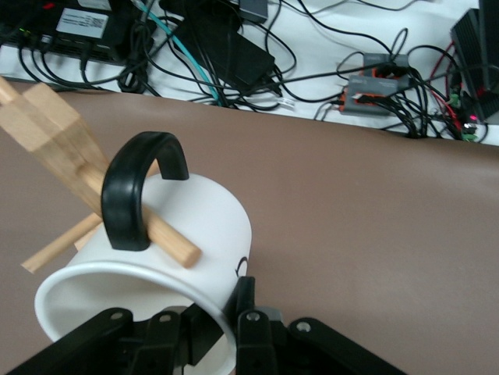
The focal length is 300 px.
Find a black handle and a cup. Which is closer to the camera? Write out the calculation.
Black handle: at (129, 167), depth ≈ 11.5 cm
Cup: at (203, 218), depth ≈ 15.2 cm
Compare the depths: 11.5 < 15.2
Closer to the camera: black handle
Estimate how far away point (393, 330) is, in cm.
44.5
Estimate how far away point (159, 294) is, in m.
0.193
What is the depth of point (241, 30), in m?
0.604
